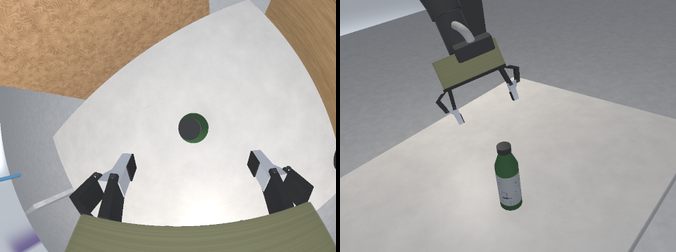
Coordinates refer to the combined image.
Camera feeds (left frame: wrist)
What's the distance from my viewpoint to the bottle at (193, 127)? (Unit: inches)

7.8

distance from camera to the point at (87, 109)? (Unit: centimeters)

44.7

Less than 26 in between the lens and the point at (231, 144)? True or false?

true

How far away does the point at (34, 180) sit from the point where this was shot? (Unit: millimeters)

1611

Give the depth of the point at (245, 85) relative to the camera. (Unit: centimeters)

32.1

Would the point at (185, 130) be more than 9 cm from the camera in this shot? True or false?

true

